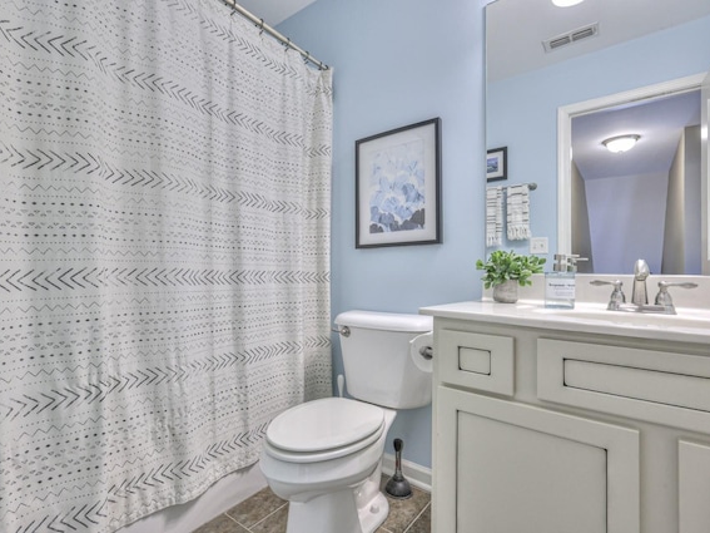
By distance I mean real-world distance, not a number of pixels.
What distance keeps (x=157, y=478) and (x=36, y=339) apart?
0.60 metres

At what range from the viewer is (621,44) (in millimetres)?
1172

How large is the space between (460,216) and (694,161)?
71 centimetres

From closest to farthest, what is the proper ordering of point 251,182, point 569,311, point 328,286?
point 569,311 < point 251,182 < point 328,286

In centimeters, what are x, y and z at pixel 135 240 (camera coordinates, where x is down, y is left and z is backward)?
(-9, 72, -115)

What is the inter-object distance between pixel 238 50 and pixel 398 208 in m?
0.95

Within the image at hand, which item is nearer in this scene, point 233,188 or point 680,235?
point 680,235

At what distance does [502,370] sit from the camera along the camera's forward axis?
914mm

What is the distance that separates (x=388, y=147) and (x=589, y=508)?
4.73ft

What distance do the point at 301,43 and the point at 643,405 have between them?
2.21m

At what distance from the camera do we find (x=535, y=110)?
1.32 meters

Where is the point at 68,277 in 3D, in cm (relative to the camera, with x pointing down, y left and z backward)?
(3, 82, -99)

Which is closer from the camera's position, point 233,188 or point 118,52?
point 118,52

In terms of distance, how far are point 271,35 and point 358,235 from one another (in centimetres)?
105

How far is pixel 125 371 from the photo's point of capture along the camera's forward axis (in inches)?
43.1

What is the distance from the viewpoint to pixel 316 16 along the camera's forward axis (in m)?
1.94

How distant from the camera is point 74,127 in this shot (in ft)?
3.28

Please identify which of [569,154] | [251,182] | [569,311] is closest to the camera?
[569,311]

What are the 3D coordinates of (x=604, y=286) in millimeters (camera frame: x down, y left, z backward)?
(67, -831, -1200)

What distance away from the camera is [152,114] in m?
1.19

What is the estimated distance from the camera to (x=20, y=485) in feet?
2.96

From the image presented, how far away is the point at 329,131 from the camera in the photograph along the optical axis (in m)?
1.82

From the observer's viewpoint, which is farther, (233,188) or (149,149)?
(233,188)
